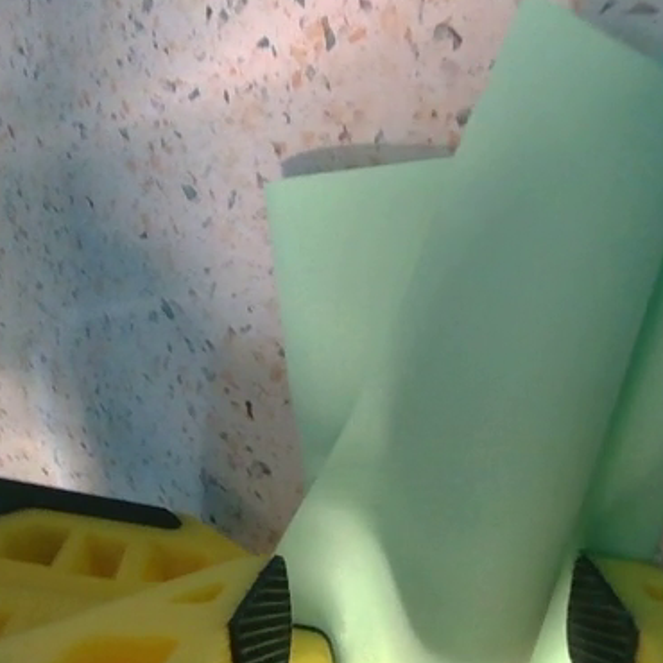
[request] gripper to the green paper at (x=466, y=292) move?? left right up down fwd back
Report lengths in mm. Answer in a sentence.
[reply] In gripper coordinates, the offset from the fingertips to the green paper at (x=466, y=292) is 4 millimeters right, 38 millimeters up and 11 millimeters forward.
